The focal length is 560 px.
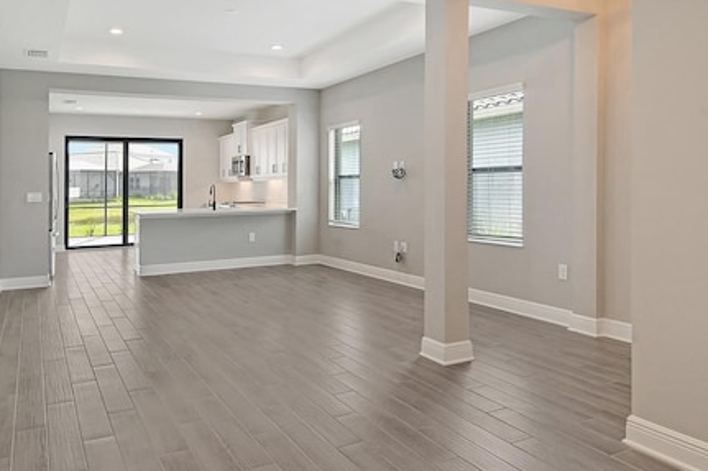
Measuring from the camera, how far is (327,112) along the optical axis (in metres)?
8.38

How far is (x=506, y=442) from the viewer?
9.22 feet

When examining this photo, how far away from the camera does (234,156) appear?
11.1m

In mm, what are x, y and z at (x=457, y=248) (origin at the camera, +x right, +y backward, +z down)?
(693, -3976, 83)

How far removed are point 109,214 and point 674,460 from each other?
1086 centimetres

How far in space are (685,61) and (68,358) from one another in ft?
13.1

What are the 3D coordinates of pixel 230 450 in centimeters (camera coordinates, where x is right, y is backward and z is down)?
(-57, -258, 98)

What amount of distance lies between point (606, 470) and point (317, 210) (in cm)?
650

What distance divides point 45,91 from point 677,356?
272 inches

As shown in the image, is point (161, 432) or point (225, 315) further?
point (225, 315)

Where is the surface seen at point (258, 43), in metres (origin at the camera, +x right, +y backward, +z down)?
(-1.18, -6.75, -2.38)

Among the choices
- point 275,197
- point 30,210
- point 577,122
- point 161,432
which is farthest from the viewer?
point 275,197

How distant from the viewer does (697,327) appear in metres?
2.58

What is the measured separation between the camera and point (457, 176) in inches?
155

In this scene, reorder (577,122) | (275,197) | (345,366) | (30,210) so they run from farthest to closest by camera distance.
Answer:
(275,197), (30,210), (577,122), (345,366)

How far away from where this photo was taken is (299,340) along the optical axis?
14.6 ft

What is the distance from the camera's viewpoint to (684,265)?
2.61 meters

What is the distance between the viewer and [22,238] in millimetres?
6417

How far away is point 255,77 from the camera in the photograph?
24.6 ft

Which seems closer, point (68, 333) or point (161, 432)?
point (161, 432)

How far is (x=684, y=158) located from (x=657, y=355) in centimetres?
88

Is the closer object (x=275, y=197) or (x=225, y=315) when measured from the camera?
(x=225, y=315)

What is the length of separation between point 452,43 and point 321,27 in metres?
2.78
